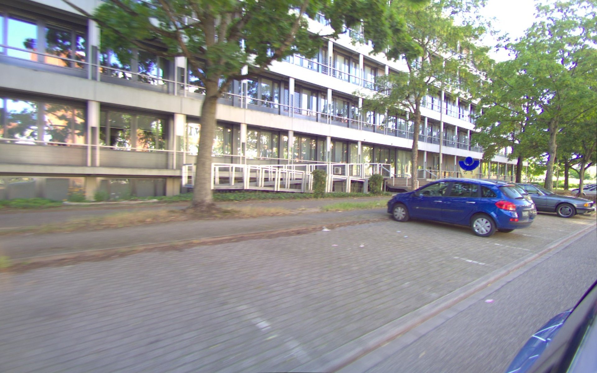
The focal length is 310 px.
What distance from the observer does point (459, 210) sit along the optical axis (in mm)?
8775

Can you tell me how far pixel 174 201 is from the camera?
11814 millimetres

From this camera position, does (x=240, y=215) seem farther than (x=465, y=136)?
No

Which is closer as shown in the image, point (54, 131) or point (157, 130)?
point (54, 131)

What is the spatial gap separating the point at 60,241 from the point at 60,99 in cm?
1165

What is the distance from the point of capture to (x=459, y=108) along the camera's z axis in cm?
3801

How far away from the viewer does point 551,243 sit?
7621 millimetres

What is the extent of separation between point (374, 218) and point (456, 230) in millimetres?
2435

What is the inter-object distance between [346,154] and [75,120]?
19322mm

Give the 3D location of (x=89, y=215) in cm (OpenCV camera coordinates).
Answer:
(-530, 81, 798)

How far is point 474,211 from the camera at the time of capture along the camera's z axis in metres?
8.45

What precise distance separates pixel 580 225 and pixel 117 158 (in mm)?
19819

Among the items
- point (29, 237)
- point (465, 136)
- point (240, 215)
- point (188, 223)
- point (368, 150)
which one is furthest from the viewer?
point (465, 136)

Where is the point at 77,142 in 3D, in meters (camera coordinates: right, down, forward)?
(-10.35, -1.85, 14.71)

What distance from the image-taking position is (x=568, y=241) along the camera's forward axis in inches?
317

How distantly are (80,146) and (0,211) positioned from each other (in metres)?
7.03

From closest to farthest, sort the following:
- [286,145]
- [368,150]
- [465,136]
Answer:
[286,145]
[368,150]
[465,136]

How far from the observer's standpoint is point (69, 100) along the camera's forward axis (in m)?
14.4

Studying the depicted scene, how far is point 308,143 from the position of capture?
79.4 feet

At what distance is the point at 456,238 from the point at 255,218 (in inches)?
209

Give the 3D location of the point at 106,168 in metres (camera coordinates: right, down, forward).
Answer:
(-8.74, -0.64, 14.32)

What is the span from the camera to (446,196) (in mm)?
9123
